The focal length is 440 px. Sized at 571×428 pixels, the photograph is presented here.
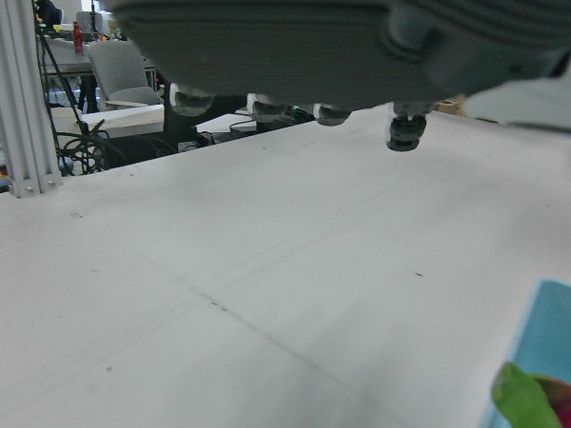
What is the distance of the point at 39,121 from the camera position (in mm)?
648

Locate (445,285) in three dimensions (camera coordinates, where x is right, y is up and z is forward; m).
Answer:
(0.192, -0.086, 0.528)

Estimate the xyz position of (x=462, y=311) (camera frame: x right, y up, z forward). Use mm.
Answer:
(194, -107, 481)

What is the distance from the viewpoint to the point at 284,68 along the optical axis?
0.334 ft

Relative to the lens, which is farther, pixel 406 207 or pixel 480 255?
pixel 406 207

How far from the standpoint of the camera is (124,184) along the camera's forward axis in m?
0.77

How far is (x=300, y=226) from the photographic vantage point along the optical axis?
25.97 inches

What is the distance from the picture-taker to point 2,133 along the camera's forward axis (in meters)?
0.62

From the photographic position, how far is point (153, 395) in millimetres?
358

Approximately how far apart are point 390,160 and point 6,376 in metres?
0.83

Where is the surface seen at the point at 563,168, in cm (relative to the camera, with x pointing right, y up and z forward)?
(64.4, 10.5, 101.0)

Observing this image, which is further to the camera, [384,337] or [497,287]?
[497,287]

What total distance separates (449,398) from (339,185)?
504 mm

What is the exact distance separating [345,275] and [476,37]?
0.47 m

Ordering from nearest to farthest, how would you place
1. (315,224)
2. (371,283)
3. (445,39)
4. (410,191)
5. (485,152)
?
(445,39)
(371,283)
(315,224)
(410,191)
(485,152)

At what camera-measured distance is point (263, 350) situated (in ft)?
1.35

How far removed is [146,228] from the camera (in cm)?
63.4

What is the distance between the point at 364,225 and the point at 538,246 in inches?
9.86

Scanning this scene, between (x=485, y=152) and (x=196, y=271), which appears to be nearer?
(x=196, y=271)

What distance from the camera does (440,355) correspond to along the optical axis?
416 mm

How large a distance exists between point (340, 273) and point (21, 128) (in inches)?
19.52

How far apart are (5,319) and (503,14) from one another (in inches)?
19.60

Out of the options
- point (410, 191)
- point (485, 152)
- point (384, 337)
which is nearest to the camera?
point (384, 337)
